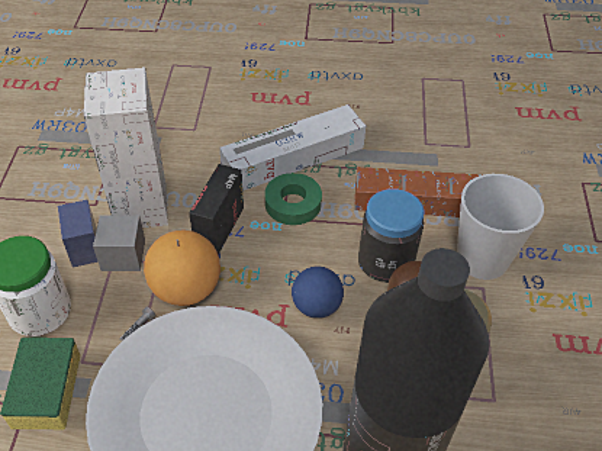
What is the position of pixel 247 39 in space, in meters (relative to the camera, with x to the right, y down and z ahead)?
(-0.084, -0.290, 1.128)

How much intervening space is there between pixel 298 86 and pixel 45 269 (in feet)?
1.610

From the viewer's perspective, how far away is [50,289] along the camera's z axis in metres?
0.731

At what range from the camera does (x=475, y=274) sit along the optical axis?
32.82 inches

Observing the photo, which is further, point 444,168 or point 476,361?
point 444,168

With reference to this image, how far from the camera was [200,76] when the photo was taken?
1.068 metres

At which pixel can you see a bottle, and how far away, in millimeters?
(412,382), 487 millimeters

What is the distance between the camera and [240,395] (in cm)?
72.9

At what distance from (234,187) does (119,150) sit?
14.1 cm

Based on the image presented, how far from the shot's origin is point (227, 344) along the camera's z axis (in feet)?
2.501

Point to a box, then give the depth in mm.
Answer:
[218, 206], 807 mm

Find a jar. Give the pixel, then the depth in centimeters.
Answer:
[26,286], 70.6 centimeters

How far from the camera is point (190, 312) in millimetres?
771

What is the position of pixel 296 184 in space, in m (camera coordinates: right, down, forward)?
(-0.006, -0.051, 0.903)

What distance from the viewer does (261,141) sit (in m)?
0.920

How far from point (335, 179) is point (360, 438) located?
41.5 cm

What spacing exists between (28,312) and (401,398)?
1.379ft

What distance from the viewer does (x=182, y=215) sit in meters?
0.890
